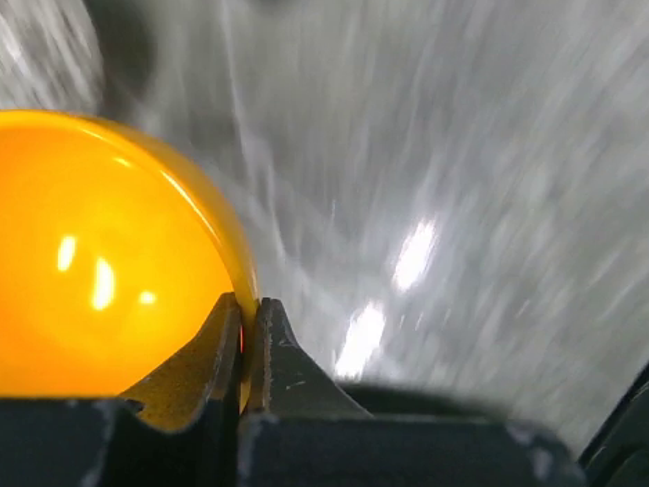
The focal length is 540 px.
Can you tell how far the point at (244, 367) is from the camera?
9.4 centimetres
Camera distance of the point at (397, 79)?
29.8 centimetres
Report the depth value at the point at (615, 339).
33.0 centimetres
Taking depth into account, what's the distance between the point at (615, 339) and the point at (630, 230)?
6.5 centimetres
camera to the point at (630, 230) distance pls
31.7 centimetres
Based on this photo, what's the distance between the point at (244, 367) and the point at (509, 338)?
26.6 centimetres
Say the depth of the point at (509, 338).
32.8 centimetres
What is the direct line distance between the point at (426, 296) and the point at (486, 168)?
8.0 centimetres
